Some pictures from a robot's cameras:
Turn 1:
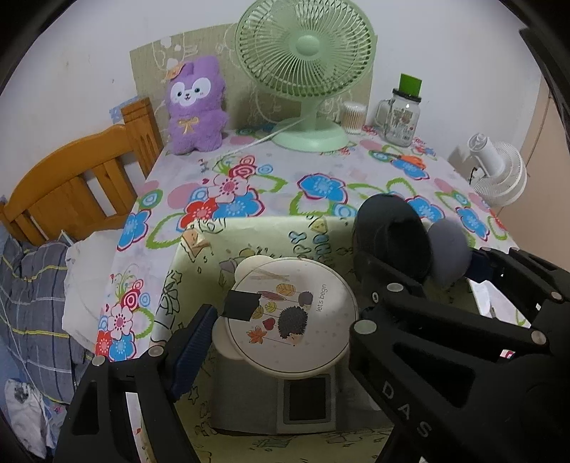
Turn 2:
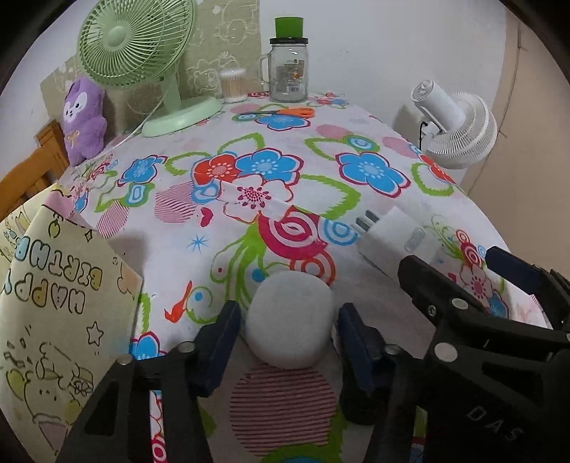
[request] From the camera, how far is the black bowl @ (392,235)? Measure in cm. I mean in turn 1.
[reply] 11.9
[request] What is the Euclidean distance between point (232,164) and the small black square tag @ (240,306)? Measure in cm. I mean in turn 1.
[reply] 32.2
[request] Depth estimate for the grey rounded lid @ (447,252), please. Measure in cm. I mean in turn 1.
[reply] 10.2
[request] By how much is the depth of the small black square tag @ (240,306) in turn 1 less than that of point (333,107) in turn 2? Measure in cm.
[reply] 22.9
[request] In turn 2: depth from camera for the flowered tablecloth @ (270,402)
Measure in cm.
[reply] 9.4
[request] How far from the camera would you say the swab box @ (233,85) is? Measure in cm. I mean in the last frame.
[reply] 34.9
